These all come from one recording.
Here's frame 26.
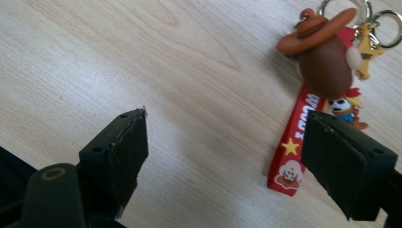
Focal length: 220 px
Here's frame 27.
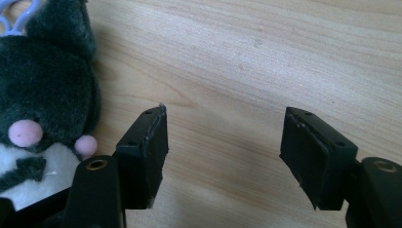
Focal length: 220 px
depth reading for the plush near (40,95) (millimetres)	92
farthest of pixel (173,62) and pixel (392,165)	pixel (173,62)
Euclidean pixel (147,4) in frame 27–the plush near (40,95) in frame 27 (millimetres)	82
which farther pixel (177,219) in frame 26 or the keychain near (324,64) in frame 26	pixel (177,219) in frame 26
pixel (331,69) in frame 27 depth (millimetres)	126
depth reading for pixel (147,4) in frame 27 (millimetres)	138
